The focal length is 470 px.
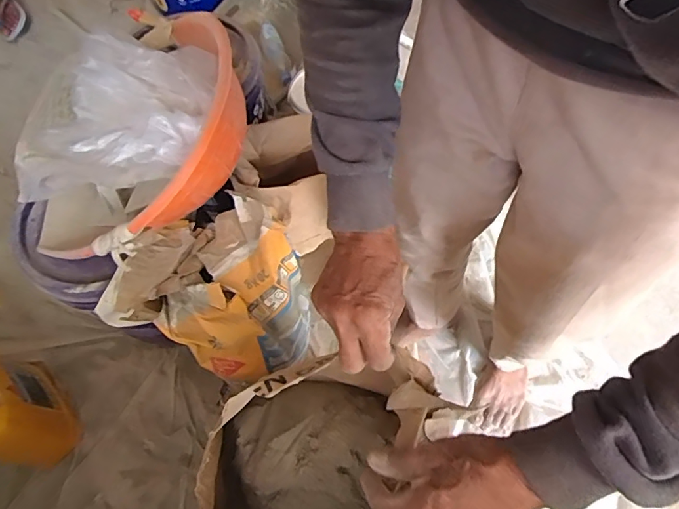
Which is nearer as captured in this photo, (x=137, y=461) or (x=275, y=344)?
(x=275, y=344)

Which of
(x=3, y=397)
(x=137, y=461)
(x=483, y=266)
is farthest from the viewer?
(x=483, y=266)

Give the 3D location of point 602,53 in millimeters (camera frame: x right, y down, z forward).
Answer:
(164, -125, 299)

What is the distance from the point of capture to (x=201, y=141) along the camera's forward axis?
639 millimetres

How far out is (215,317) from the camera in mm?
739

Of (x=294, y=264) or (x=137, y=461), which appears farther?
(x=137, y=461)

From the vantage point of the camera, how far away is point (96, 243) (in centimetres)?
66.6

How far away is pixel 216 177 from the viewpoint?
71.4 centimetres

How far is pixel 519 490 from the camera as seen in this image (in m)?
0.317

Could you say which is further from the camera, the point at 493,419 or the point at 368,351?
the point at 493,419

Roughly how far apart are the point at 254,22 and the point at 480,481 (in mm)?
1539

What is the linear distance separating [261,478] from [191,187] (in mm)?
395

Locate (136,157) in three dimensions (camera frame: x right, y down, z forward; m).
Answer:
(-0.276, -0.131, 0.630)

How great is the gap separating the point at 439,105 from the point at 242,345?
1.690 feet

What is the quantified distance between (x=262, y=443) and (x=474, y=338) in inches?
24.84

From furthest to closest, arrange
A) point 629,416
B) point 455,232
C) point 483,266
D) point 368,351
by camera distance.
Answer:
point 483,266 > point 455,232 > point 368,351 > point 629,416

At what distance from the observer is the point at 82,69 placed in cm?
59.0

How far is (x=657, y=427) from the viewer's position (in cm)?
27.4

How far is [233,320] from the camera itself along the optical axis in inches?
29.70

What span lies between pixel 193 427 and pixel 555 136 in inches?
34.64

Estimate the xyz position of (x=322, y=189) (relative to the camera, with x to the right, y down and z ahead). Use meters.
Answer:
(-0.031, -0.114, 0.826)

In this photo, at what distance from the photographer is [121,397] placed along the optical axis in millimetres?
995

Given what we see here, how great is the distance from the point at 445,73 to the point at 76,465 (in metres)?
0.992
